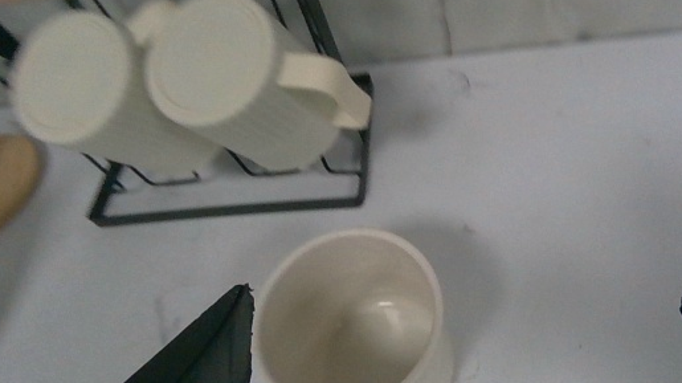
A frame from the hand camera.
Hand cam up/down from the gripper's centerline for the cup:
Down.
end effector lateral offset to the cup:
Left 4.1 centimeters.
fingers to the cup forward along the gripper's pointing direction:
16.1 centimeters.
